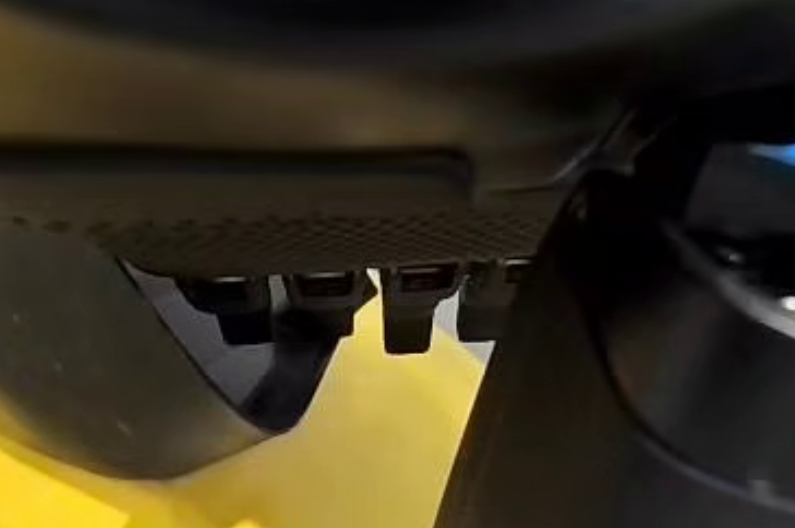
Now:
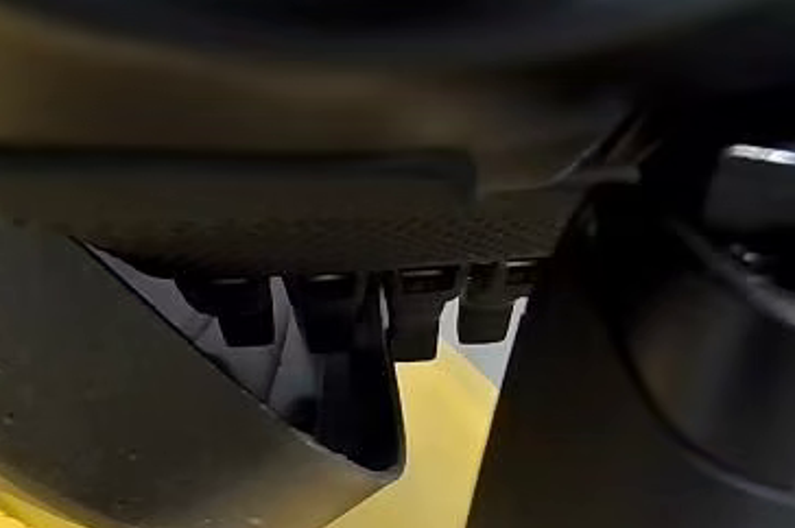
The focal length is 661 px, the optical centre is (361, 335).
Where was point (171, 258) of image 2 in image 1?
on the gripper
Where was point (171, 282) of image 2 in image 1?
on the gripper
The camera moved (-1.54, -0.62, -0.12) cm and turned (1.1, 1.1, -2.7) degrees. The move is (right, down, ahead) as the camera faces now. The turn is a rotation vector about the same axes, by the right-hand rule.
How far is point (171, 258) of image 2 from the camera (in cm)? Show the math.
Same point in image 1: it moves with the camera, so can't triangulate
Estimated depth: about 8.7 cm
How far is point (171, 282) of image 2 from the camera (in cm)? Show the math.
Same point in image 1: it moves with the camera, so can't triangulate
Estimated depth: about 10.3 cm
